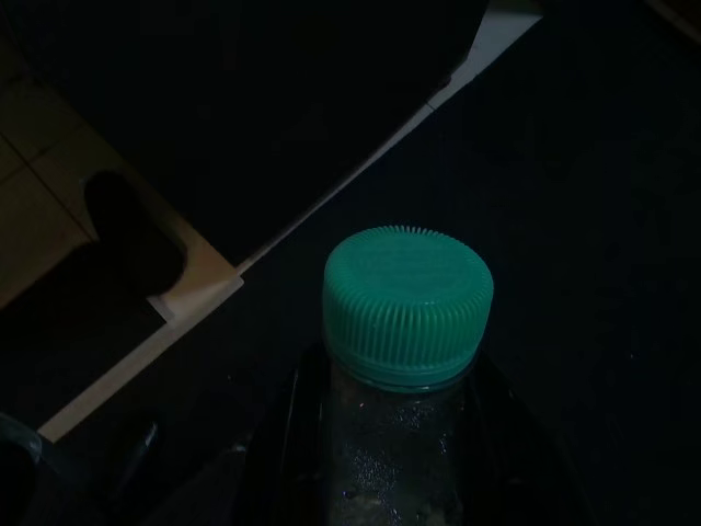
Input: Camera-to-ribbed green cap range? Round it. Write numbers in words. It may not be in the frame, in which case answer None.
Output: seven centimetres
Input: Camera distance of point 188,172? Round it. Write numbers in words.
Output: forty centimetres
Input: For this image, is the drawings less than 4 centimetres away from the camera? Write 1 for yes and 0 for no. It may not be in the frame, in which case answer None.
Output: None
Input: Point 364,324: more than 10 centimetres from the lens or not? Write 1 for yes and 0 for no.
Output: 0
